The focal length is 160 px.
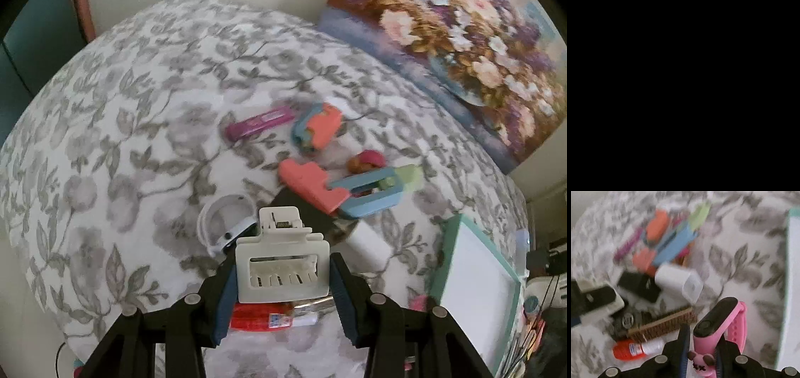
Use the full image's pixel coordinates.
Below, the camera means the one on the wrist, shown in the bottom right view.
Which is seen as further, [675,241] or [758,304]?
[675,241]

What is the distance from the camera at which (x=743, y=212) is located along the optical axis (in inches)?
8.81

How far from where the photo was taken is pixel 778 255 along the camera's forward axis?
174mm

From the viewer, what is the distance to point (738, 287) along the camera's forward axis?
18.0 cm

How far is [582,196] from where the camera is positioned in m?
0.677

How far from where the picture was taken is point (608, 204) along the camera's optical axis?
1.655 feet

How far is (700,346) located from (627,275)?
0.155 m

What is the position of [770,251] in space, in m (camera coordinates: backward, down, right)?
(-0.181, -0.042, 0.106)

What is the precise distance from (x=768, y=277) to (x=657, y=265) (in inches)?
5.29

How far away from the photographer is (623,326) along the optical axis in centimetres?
19.3

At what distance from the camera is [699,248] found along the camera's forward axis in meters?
0.227

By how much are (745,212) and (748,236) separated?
0.162 ft

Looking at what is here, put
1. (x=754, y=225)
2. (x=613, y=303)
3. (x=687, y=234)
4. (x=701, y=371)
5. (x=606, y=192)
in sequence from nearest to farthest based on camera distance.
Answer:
(x=701, y=371) → (x=613, y=303) → (x=687, y=234) → (x=754, y=225) → (x=606, y=192)

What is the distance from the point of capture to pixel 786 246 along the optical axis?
0.174 meters

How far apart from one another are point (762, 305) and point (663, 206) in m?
0.279

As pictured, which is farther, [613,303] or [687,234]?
[687,234]

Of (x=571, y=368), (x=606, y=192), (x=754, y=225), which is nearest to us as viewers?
(x=754, y=225)

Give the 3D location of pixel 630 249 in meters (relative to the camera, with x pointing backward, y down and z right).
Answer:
(-0.299, -0.066, -0.108)

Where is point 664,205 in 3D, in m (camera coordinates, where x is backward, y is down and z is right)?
(-0.320, -0.170, -0.048)

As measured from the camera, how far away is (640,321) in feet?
0.622

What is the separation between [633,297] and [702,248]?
0.417 feet

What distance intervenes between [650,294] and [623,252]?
0.135 m

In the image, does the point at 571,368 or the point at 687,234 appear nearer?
the point at 687,234
